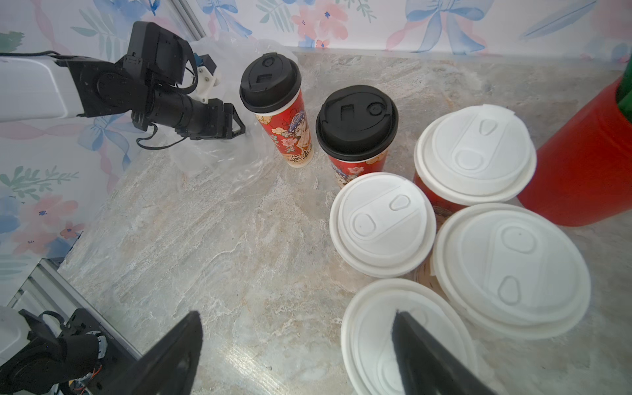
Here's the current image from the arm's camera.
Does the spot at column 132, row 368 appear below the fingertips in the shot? Yes.
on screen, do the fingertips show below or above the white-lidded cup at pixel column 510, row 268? The fingertips appear below the white-lidded cup at pixel column 510, row 268 in the frame.
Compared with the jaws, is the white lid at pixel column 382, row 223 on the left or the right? It's right for the white lid at pixel column 382, row 223.
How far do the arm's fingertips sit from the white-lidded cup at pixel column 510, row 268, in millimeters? The fingertips are 153 millimeters from the white-lidded cup at pixel column 510, row 268.
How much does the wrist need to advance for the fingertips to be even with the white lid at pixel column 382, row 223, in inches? Looks like 3.8 inches.
